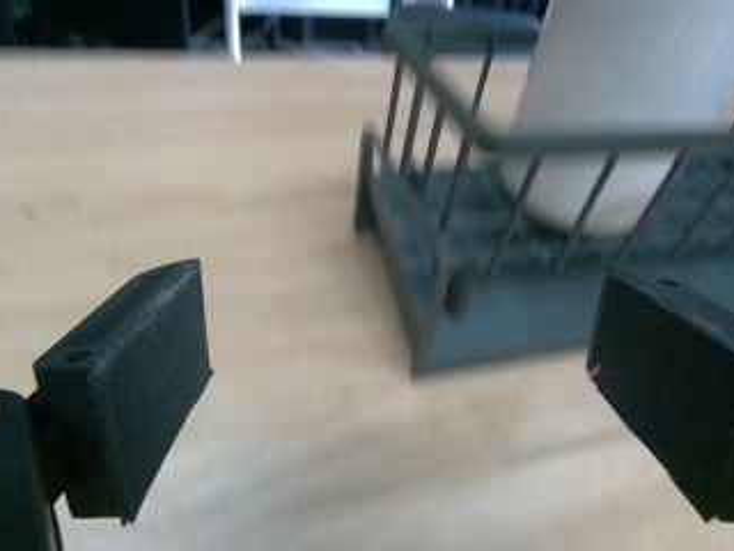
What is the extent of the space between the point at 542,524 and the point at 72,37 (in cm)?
212.6

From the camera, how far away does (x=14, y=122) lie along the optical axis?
0.962 feet

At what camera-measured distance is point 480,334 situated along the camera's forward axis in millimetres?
194

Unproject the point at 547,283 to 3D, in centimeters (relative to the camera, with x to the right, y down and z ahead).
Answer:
(7.6, 0.3, 21.1)

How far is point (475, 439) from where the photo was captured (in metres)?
0.177

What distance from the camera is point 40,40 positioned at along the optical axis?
1461 millimetres

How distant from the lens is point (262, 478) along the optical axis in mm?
158

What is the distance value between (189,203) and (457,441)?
0.576 ft

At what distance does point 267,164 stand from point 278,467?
185mm

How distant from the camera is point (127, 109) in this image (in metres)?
0.322

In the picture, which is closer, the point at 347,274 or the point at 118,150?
the point at 347,274

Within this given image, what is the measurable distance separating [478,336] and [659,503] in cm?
8.0

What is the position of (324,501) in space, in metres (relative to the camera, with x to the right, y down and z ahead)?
(-0.013, 0.071, 0.155)

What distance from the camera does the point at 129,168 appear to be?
0.890 feet

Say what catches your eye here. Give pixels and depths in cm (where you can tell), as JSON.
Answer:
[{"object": "basket", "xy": [464, 311], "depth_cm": 19.6}, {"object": "cup", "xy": [629, 104]}]

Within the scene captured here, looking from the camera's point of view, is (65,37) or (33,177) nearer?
(33,177)

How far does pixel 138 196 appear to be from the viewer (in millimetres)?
254

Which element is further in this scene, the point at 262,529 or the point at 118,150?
the point at 118,150
